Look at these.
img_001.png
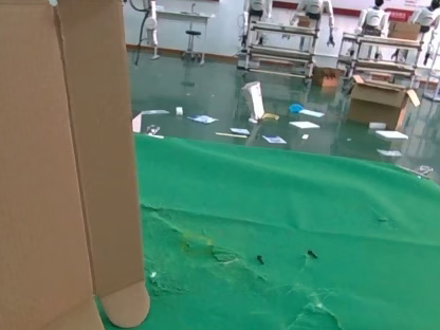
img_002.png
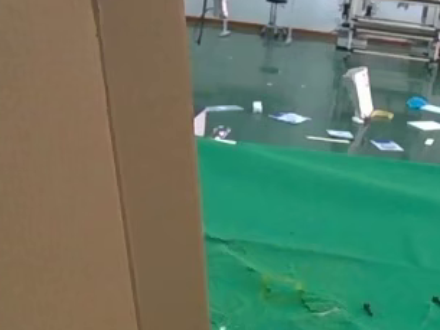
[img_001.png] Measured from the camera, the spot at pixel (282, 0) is 20.8 feet away.
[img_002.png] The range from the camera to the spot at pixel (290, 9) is 21.3 feet.
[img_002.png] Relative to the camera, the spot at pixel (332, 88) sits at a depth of 16.0 feet.
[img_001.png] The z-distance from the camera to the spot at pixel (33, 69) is 0.8 feet.
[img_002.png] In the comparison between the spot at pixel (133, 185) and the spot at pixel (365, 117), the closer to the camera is the spot at pixel (133, 185).
